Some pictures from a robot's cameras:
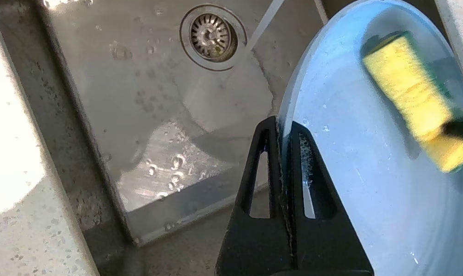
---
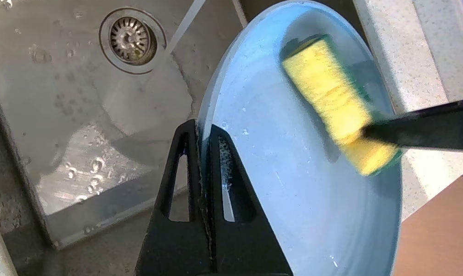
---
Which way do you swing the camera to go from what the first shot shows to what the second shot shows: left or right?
right
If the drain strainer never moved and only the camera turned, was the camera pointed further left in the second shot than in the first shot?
no
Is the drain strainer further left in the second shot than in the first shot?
yes
